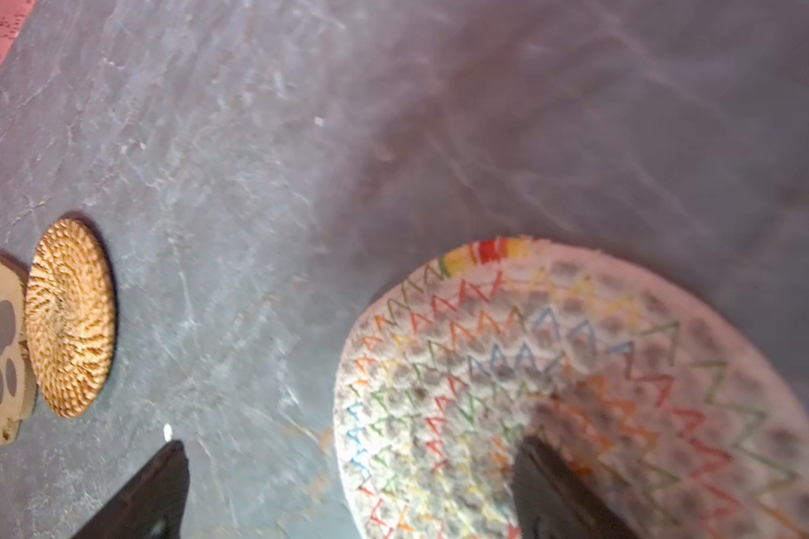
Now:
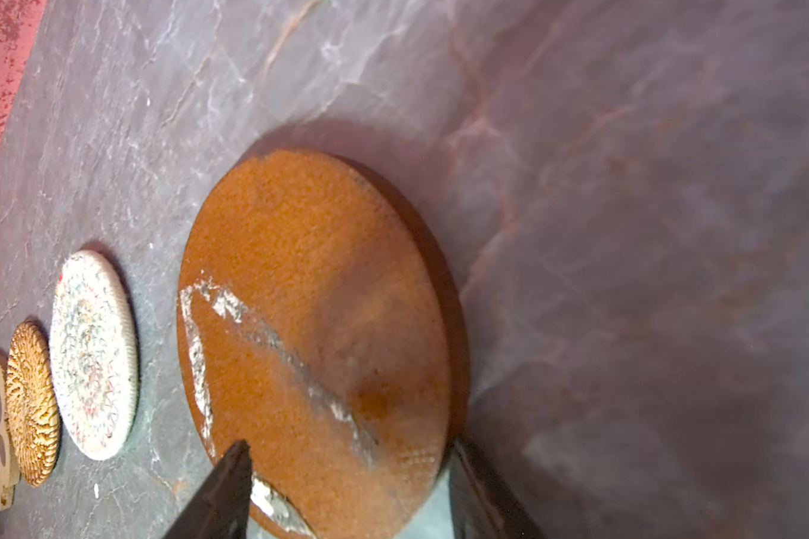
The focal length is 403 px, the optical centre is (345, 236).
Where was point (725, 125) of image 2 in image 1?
out of view
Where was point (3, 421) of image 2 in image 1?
[17, 344]
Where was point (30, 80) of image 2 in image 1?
out of view
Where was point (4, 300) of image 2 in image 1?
[25, 197]
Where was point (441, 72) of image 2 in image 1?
out of view
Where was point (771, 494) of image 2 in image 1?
out of view
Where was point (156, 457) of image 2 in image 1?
[290, 398]
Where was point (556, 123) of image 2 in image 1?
out of view
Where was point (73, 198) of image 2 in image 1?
[166, 65]
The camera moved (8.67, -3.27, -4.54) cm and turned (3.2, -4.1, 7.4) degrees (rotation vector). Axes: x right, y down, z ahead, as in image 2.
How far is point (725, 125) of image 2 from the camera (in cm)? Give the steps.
In image 1: out of view, so can't triangulate
Depth ≈ 6.7 cm
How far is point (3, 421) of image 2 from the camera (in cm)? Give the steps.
In image 1: (17, 344)
Lens distortion: small, but non-square pixels can throw off triangulation
Depth ≈ 32.7 cm
